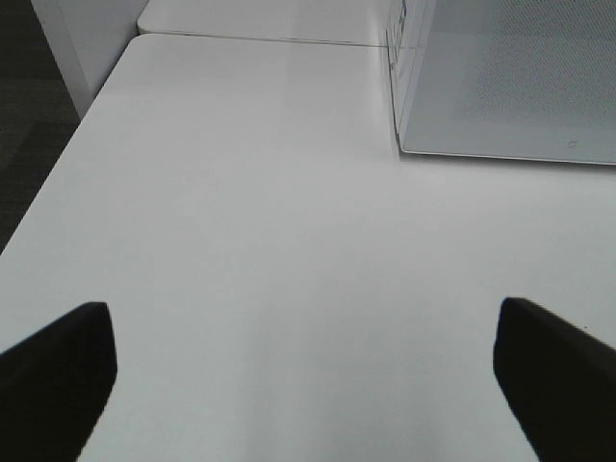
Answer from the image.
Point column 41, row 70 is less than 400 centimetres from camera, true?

yes

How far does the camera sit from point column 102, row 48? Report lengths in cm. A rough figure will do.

about 60 centimetres

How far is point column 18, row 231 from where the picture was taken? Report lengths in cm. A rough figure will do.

about 44 centimetres

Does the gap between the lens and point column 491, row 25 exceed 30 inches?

no

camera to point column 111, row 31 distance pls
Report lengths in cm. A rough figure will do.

about 62 centimetres

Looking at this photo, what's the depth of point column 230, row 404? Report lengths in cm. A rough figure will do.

about 34 centimetres

